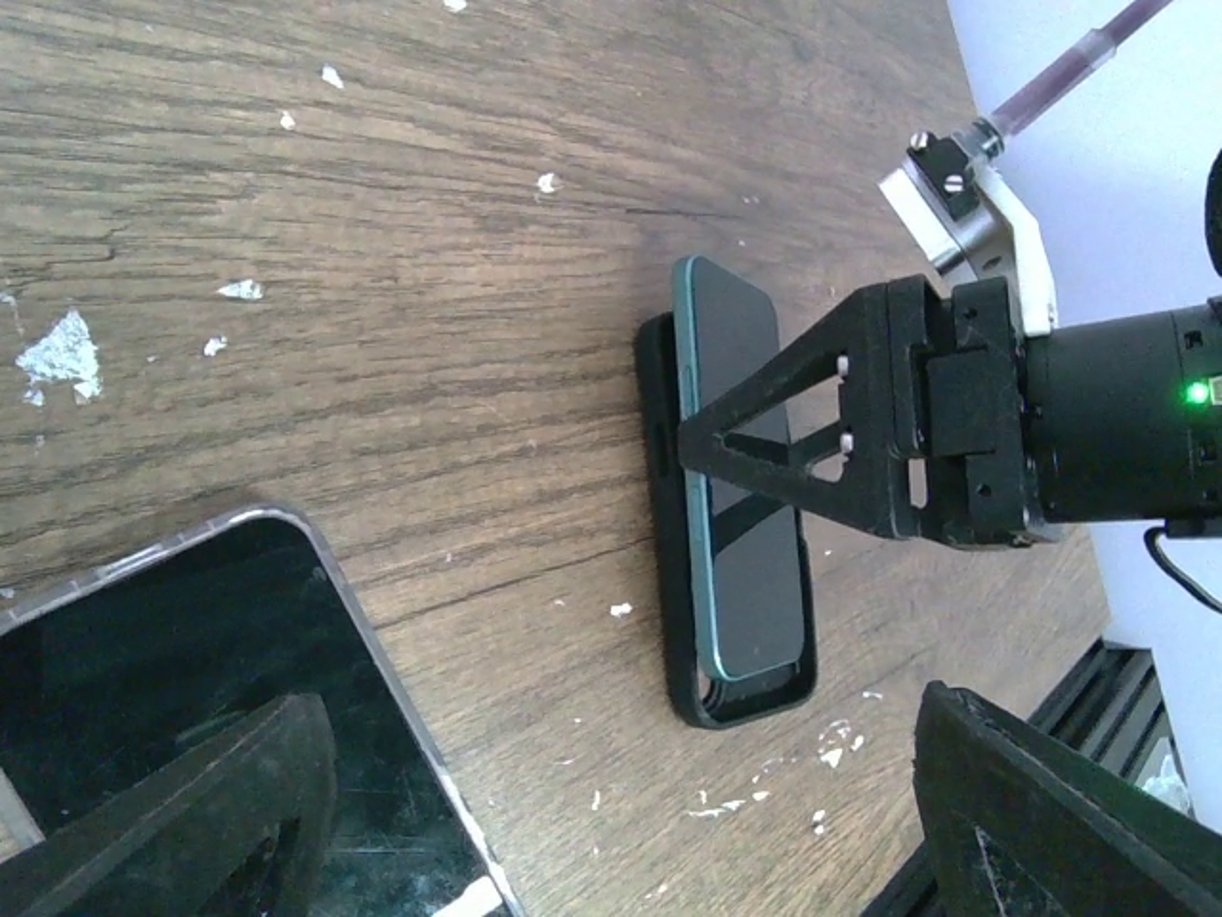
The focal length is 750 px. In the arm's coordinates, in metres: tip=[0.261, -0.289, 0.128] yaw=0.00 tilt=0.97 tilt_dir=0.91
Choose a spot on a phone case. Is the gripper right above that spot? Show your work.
Phone case: pixel (760, 696)
Spot straight below the gripper: (300, 709)
Offset right in the image ≈ 0.168 m
Offset up in the image ≈ -0.001 m
Image right, in the arm's axes = (cos(yaw), sin(yaw)) = (cos(0.00), sin(0.00)) = (1.000, 0.000)
Image up, in the arm's axes = (-sin(yaw), cos(yaw)) = (0.000, 1.000)
Move = offset right × image right + offset up × image up = 0.168 × (1.000, 0.000) + (-0.001) × (0.000, 1.000) = (0.168, -0.001) m
New position = tip + move = (0.261, -0.289) + (0.168, -0.001) = (0.429, -0.290) m
Length of the move = √(0.168² + (-0.001)²) = 0.168 m
Lined up (within 0.02 m)? 0.168 ≥ 0.02, so no
